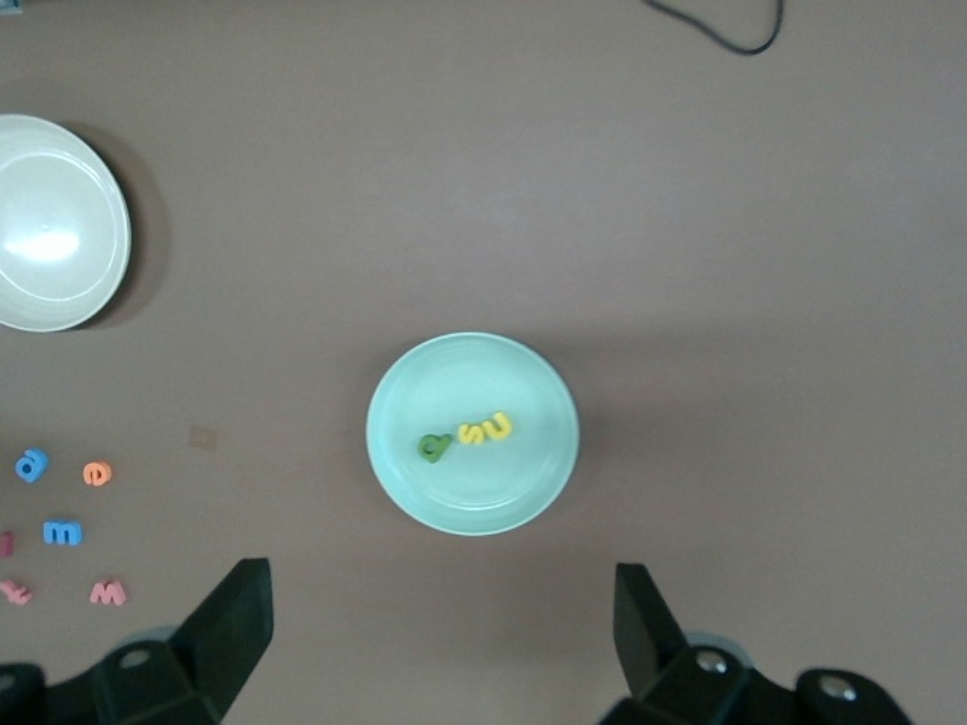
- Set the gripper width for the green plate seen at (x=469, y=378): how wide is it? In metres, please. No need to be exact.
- My estimate is 0.20 metres.
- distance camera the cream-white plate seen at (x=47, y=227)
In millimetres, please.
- Approximately 568 millimetres.
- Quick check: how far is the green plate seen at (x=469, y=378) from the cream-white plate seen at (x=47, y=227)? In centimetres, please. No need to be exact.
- Best guess: 44 centimetres.
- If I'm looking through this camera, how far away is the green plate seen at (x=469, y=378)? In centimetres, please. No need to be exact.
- I'd say 56 centimetres.
